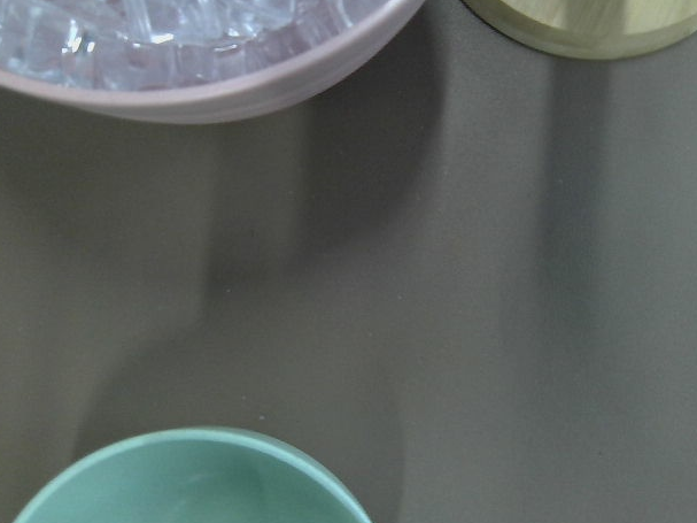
The z-distance from the camera to the spot at (x=382, y=451) is 215mm.
The z-distance from the camera to the spot at (x=170, y=191) is 223mm.
The z-distance from the camera to the spot at (x=624, y=262) is 218mm.
The 3D distance between the spot at (x=361, y=369) and the spot at (x=382, y=451) comes to 34mm.
From the viewpoint of this photo, the spot at (x=400, y=168) is 223mm away.
From where the picture was taken, the spot at (x=296, y=328) is about 219mm away.
The distance of the spot at (x=400, y=168) from the spot at (x=624, y=262) is about 100mm.
